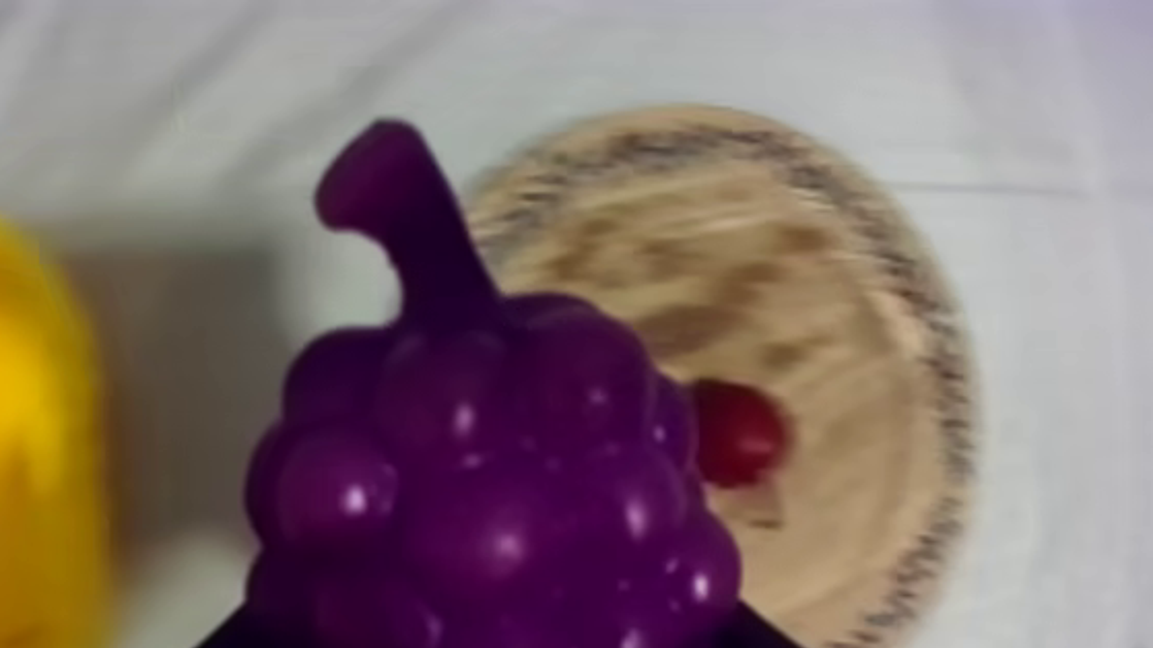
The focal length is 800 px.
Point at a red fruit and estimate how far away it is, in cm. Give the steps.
Position in the image: (737, 434)
Edges: (737, 384), (748, 485)
Size in the image = √((748 − 737)² + (485 − 384)²) = 102 px
Real size ≈ 5.1 cm
Distance from the camera = focal length × real size ÷ size in the image = 800 × 5.1 ÷ 102 = 40.0 cm
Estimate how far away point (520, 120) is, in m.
0.403
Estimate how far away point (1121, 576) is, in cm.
40.2
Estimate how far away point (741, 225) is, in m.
0.417
